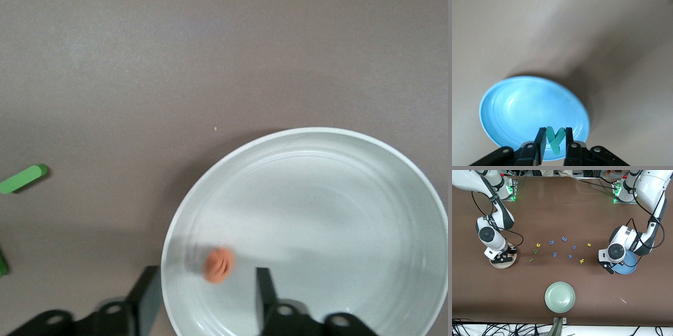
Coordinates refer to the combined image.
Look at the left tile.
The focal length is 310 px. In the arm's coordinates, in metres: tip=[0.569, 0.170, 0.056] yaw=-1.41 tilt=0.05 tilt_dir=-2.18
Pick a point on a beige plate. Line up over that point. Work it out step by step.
Beige plate: pixel (353, 211)
Spot straight below the gripper: (210, 245)
Gap right in the picture ≈ 0.104 m
Gap up in the picture ≈ 0.022 m
Picture right, in the arm's axes = (cos(yaw), sin(yaw)) = (cos(-1.41), sin(-1.41)) = (0.160, -0.987)
Picture up, in the arm's axes = (-sin(yaw), cos(yaw)) = (0.987, 0.160)
Move = gap right × picture right + gap up × picture up = 0.104 × (0.160, -0.987) + 0.022 × (0.987, 0.160) = (0.038, -0.099) m
New position = tip + move = (0.569, 0.170) + (0.038, -0.099) = (0.607, 0.071) m
Length of the move = √(0.038² + (-0.099)²) = 0.106 m
Lined up to begin with (within 0.02 m)? 0.106 ≥ 0.02, so no
